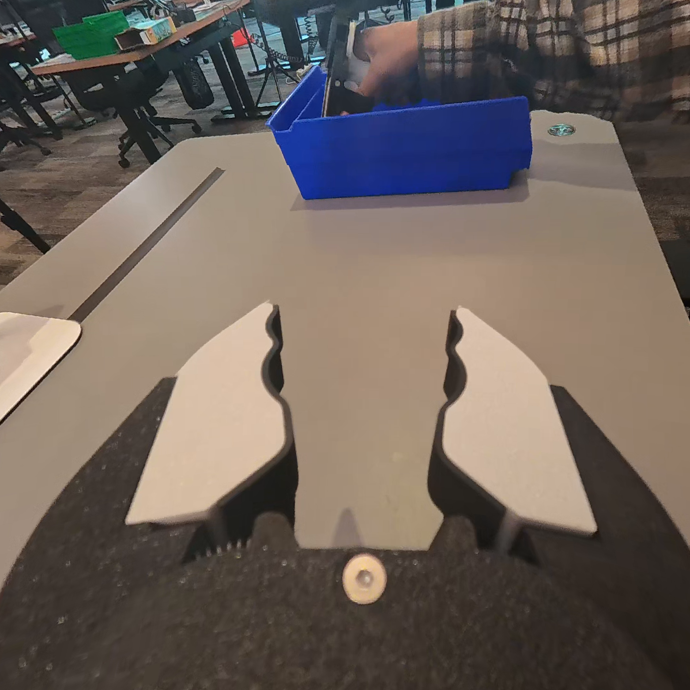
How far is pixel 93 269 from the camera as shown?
1.590ft

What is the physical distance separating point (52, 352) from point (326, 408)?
0.308 metres

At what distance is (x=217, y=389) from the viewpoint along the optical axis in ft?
0.290

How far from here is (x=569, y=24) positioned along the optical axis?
30.1 cm

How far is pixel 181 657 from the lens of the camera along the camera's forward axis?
45mm

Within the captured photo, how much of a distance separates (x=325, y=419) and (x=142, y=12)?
220.43 inches

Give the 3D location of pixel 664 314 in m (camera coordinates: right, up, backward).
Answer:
(0.253, 0.025, -0.263)

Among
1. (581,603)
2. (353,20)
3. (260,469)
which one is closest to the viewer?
(581,603)

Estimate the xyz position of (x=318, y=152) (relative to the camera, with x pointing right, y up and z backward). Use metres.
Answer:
(-0.030, 0.229, -0.418)

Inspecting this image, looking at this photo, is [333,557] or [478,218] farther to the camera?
[478,218]

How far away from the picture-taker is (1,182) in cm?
314.5

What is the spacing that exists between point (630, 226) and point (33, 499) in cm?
56.6

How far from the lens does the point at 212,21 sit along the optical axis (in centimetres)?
208.5

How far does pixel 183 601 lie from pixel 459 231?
15.45 inches

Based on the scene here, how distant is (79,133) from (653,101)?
4.771 m

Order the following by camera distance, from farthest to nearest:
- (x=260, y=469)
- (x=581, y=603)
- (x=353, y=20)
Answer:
1. (x=353, y=20)
2. (x=260, y=469)
3. (x=581, y=603)

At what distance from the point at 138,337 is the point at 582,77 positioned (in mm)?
509

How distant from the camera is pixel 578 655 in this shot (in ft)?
0.139

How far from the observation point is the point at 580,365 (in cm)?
25.4

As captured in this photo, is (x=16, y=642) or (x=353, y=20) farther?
(x=353, y=20)

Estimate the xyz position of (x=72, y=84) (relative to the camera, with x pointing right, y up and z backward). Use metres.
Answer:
(-1.808, 1.741, -2.457)

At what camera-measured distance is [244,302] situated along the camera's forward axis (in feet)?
1.249
